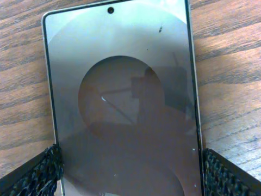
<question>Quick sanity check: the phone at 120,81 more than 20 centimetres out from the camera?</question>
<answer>nope</answer>
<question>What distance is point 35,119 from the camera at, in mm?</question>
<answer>It's roughly 105 millimetres from the lens.</answer>
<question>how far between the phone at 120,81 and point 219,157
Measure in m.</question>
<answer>About 0.060 metres.</answer>
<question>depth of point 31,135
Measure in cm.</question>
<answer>Approximately 10.6 centimetres.</answer>
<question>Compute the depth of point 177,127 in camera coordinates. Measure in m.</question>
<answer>About 0.092 metres.</answer>
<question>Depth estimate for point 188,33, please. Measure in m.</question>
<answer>About 0.090 metres from the camera.</answer>
